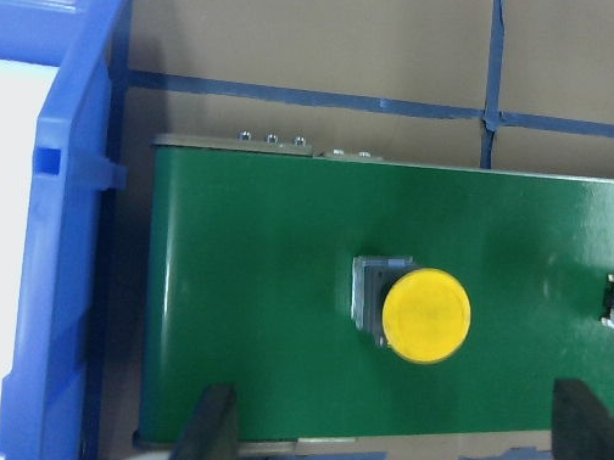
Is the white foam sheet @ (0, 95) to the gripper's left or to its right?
Left.

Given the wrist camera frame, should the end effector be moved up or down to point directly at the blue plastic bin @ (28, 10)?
Up.

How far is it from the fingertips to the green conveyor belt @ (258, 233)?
0.146 meters.

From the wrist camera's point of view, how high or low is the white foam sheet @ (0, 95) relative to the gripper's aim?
Up: 0.097 meters.

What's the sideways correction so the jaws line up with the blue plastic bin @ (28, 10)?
Left: 0.169 meters.

